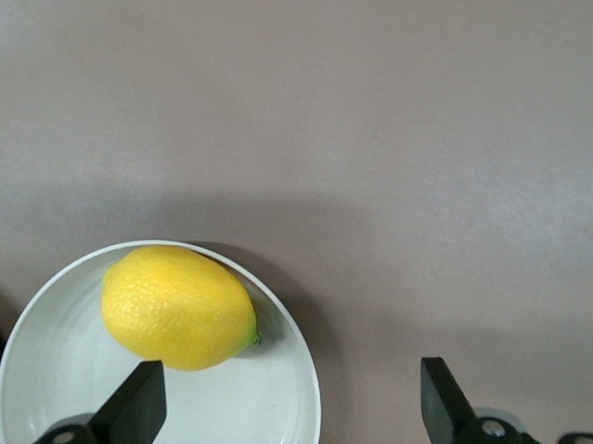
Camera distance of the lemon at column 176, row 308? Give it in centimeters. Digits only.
22
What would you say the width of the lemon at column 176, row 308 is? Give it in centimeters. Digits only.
8
